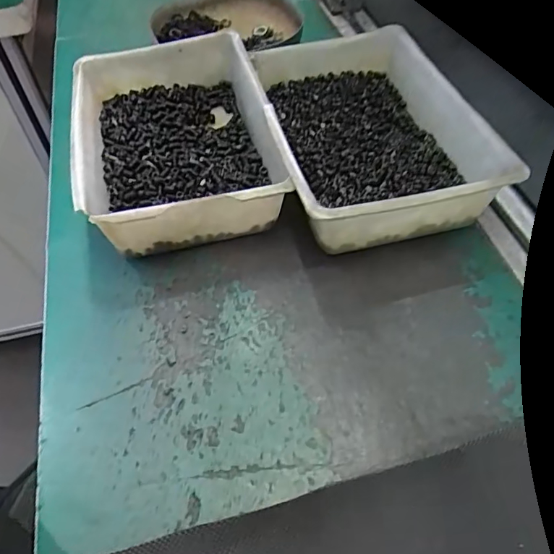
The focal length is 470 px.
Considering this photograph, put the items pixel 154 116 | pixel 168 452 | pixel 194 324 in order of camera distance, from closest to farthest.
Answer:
pixel 168 452 < pixel 194 324 < pixel 154 116

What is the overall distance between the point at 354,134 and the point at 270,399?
0.213m

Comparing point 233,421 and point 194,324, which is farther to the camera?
point 194,324

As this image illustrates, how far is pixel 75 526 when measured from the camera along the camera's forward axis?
23.1cm

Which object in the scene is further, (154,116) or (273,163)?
(154,116)

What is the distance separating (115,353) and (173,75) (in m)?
0.248

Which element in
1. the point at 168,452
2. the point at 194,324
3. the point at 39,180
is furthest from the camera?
the point at 39,180

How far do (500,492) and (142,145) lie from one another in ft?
1.047

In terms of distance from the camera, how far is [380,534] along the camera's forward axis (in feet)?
0.704

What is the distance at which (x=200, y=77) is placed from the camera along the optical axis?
0.406 metres

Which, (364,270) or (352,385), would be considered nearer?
(352,385)

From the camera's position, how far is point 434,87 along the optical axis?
375 millimetres

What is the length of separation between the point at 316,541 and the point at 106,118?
0.336m

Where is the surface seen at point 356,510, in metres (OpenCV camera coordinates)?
(0.037, 0.108, 0.220)

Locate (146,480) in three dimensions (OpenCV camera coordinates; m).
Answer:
(-0.067, 0.104, 0.243)

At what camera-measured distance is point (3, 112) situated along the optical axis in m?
0.663

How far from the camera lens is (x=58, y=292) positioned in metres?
0.308

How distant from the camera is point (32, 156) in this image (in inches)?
28.07

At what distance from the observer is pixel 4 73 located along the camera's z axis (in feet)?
2.033

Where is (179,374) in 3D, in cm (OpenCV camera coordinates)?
(-5.7, 5.7, 27.6)

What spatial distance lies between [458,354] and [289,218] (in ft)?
0.464

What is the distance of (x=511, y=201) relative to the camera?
13.57 inches

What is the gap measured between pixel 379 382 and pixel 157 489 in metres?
0.130
